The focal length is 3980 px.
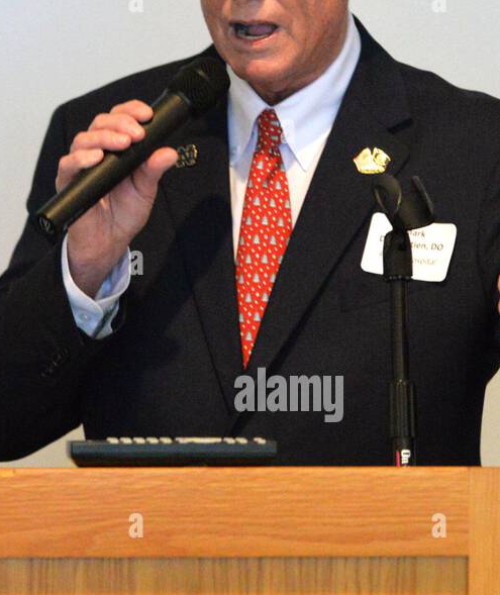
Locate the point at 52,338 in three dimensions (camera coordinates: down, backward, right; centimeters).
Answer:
(5, -497, -25)

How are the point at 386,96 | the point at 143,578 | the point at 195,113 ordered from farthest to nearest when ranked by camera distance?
the point at 386,96 → the point at 195,113 → the point at 143,578

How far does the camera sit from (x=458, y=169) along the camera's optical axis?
18.1 feet

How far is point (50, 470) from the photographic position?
146 inches

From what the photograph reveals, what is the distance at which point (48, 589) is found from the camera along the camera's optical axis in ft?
12.1

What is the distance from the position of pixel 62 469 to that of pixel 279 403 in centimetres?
163

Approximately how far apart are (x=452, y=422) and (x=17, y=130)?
2972 mm

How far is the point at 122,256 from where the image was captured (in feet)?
16.5

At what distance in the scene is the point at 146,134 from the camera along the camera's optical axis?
466 cm

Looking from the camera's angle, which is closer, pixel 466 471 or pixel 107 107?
pixel 466 471

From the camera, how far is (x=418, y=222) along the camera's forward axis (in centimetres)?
436

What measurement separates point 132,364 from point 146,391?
45 mm

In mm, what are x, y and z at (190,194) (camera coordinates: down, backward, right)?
(-143, -5549, -83)

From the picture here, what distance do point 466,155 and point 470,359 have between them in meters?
0.36

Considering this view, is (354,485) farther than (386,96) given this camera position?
No

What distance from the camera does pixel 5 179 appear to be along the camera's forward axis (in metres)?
8.13

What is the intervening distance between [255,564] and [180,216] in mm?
1820

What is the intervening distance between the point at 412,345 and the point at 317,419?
194 millimetres

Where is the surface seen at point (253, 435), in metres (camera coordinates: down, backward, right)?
(0.18, -5.23, 0.00)

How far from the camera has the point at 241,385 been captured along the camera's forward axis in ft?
17.2

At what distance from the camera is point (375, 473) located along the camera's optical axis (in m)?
3.76

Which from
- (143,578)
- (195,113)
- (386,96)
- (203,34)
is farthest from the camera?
(203,34)
